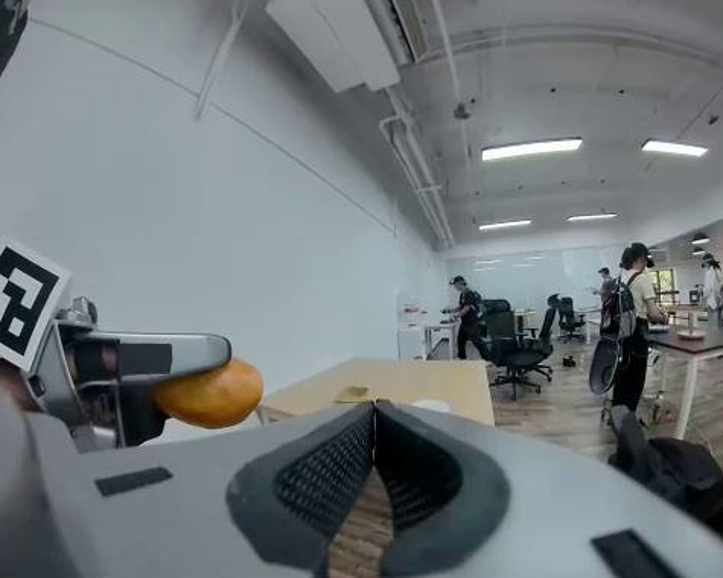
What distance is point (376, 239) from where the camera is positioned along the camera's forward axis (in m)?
2.304

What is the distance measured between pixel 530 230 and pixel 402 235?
11.780 ft

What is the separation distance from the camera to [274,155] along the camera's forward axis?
3.655ft

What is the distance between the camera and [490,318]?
8.119ft

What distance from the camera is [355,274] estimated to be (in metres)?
1.867

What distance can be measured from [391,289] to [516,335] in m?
1.679

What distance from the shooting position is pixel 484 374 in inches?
42.92

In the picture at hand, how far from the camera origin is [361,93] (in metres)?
1.816

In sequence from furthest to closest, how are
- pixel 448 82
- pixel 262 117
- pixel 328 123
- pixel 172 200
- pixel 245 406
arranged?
pixel 448 82
pixel 328 123
pixel 262 117
pixel 172 200
pixel 245 406

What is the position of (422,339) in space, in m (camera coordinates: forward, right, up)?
(2.676, 0.729, -0.620)

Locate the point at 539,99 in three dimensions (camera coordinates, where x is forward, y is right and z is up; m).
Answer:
(1.763, 2.050, 2.244)

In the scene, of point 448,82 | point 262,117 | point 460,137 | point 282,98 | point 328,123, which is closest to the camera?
point 262,117

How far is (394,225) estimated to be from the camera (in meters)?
2.856

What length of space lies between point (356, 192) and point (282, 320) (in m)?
1.356

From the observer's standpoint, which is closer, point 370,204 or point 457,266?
point 370,204

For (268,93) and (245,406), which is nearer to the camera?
(245,406)

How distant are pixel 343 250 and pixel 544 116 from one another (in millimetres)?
3132

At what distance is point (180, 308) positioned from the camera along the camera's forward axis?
27.51 inches

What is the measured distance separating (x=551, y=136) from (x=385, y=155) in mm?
2504

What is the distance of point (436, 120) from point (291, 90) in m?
2.057

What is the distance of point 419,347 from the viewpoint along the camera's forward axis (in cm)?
260.5

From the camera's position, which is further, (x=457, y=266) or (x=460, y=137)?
(x=457, y=266)

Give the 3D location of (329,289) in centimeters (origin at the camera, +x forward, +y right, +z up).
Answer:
(153.7, -21.5, -0.6)
